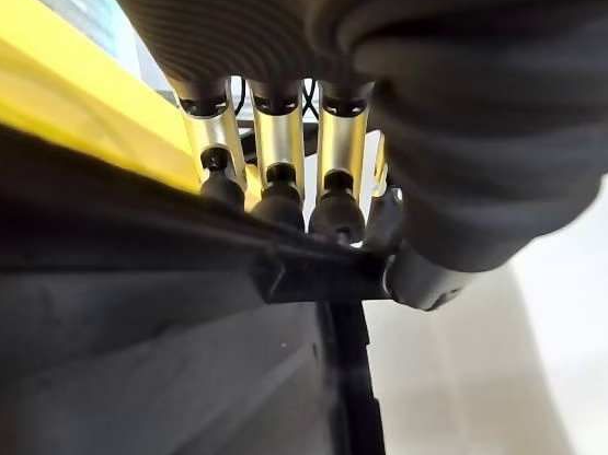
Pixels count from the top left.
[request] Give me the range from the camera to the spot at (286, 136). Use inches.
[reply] Depth: 5.6 inches.
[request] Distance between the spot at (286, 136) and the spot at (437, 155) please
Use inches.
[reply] Straight line: 3.4 inches.
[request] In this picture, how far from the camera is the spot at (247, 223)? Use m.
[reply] Its depth is about 0.092 metres.
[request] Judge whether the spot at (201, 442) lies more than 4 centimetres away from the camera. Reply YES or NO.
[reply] YES.
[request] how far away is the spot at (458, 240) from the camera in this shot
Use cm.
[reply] Looks like 8.0 centimetres.
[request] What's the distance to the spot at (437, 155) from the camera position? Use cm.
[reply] Roughly 6.5 centimetres.
